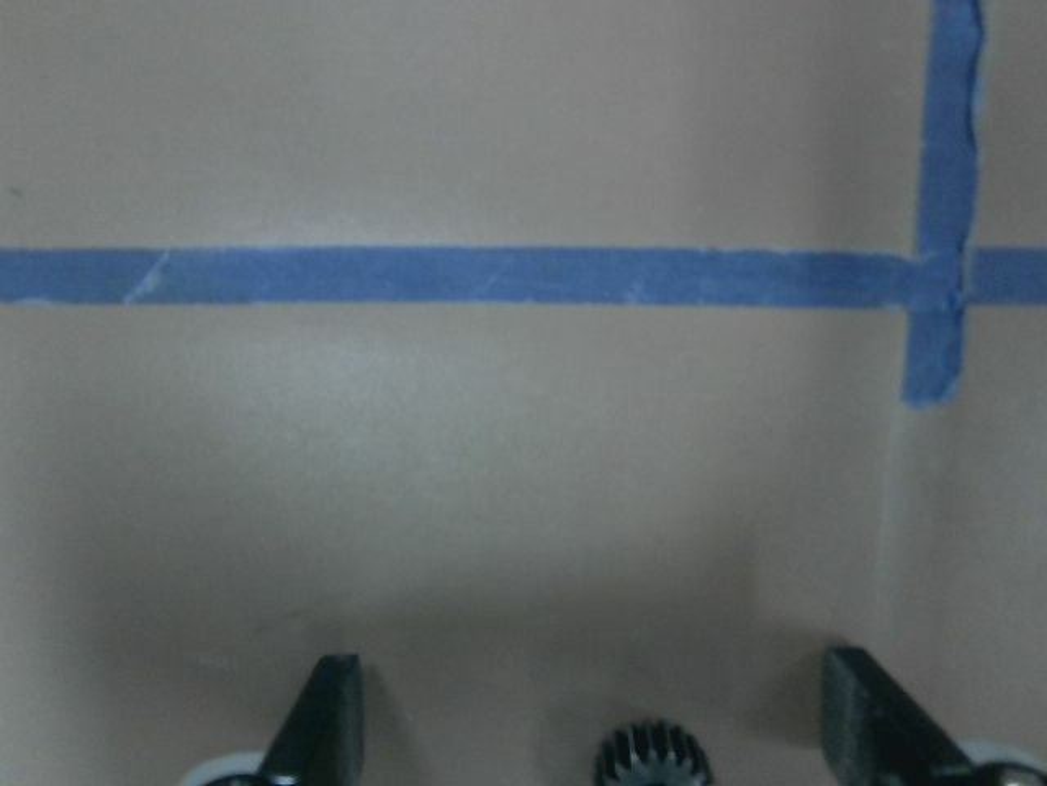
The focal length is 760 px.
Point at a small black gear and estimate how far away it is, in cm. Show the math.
Location: (656, 752)
Edge pixels: (599, 753), (704, 753)
Span in the image = 704 - 599 = 105 px
Physical span ~ 1.9 cm
Depth = focal length * physical span / span in the image = 760 * 1.9 / 105 = 13.8 cm
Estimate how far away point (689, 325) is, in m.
0.134
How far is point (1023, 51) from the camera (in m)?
0.126
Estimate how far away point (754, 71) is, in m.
0.129
